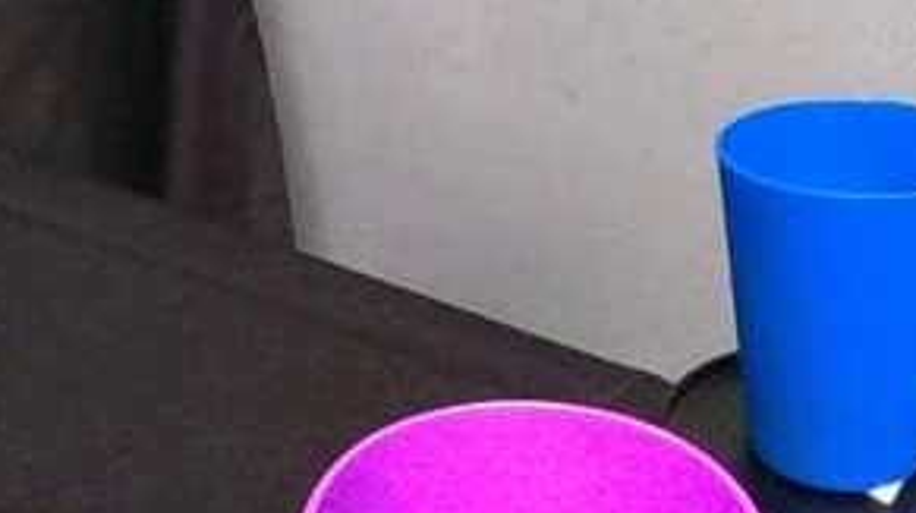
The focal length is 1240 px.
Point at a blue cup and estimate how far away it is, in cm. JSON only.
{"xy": [857, 202], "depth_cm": 25.9}
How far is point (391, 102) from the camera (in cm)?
98.6
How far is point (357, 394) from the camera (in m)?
0.523
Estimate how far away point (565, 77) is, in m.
0.855
